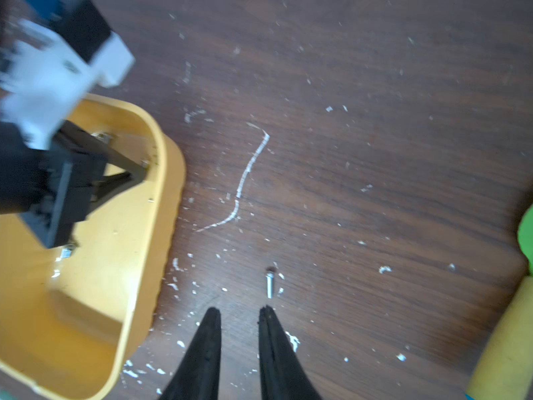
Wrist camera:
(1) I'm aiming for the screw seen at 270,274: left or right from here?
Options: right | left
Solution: right
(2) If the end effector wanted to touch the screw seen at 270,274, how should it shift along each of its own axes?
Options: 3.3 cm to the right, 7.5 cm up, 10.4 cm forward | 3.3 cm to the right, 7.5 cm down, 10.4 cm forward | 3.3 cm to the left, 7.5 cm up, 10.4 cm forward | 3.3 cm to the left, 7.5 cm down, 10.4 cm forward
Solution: 3.3 cm to the right, 7.5 cm down, 10.4 cm forward
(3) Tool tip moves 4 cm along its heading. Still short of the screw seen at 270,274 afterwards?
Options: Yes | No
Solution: Yes
